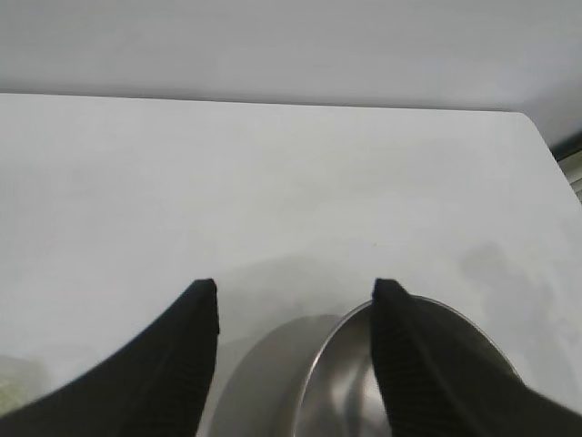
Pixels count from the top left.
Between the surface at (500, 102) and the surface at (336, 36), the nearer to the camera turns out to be the surface at (336, 36).
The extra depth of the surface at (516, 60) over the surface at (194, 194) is 7.8 in.
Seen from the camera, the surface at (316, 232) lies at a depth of 16.8 in.
